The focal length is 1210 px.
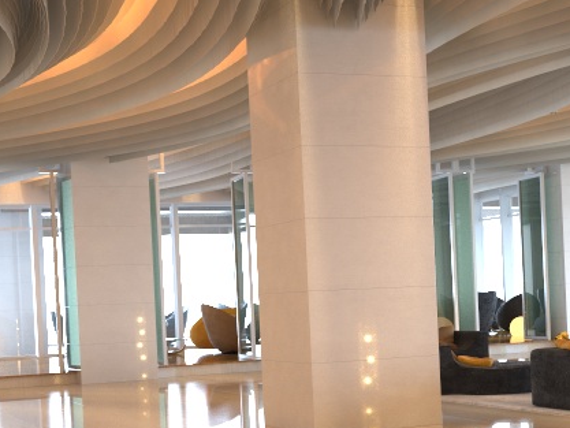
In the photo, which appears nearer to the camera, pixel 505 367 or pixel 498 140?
pixel 505 367

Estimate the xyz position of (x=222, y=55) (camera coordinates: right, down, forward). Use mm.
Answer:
(-596, -1509, 11851)

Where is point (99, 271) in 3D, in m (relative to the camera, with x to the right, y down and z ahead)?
(-2.96, 0.93, 19.47)

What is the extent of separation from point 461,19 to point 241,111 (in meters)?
5.19

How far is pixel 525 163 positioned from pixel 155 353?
26.8 ft

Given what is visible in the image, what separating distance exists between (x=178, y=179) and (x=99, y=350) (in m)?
5.29

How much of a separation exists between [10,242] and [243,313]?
761cm

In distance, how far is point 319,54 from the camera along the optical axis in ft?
34.9

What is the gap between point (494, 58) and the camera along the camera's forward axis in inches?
490

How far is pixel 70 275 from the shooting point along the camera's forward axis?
19.8 meters

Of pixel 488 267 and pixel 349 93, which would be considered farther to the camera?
pixel 488 267

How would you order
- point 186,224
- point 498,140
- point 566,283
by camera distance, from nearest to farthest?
point 498,140 → point 566,283 → point 186,224

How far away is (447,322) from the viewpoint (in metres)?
22.5

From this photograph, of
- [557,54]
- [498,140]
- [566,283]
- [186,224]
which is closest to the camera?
[557,54]

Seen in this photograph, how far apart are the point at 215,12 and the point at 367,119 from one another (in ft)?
6.00

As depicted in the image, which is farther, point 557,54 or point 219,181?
point 219,181

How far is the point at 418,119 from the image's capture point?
10925 millimetres

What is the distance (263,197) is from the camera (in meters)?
11.4

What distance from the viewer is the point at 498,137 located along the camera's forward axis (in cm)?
1992

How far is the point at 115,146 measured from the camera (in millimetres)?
18658

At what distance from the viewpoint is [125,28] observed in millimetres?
12643

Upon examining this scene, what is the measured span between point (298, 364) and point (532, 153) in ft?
40.6

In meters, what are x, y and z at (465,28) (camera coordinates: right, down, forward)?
(1.61, -1.65, 10.94)
